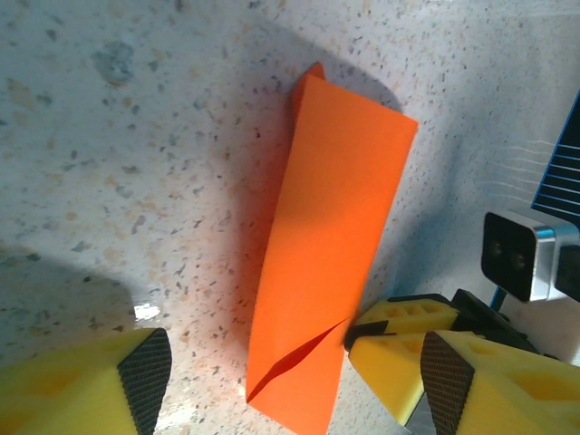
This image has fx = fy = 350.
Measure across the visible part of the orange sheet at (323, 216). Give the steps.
Actual size ≈ 13.3 cm
Edges: (265, 413), (359, 96)
Size in the image = sqrt((359 - 265)^2 + (413 - 96)^2) = 331 px
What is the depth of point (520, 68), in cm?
28.2
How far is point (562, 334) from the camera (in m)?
0.176
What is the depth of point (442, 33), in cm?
16.9
